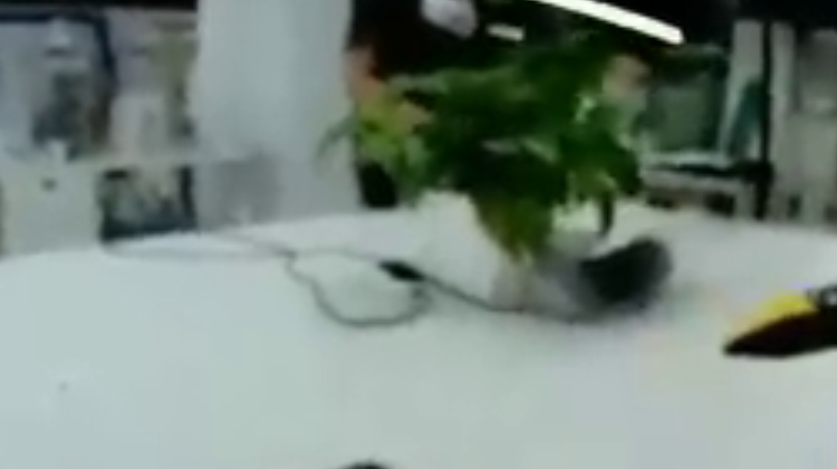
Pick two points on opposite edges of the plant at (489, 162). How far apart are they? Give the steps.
Physical span ~ 23.9 cm
Opposite edges: (463, 68), (517, 258)
Span in pixels = sqrt((517 - 463)**2 + (258 - 68)**2) = 198 px
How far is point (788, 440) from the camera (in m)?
0.51
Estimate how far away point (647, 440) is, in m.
0.51
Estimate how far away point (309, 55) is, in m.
3.24
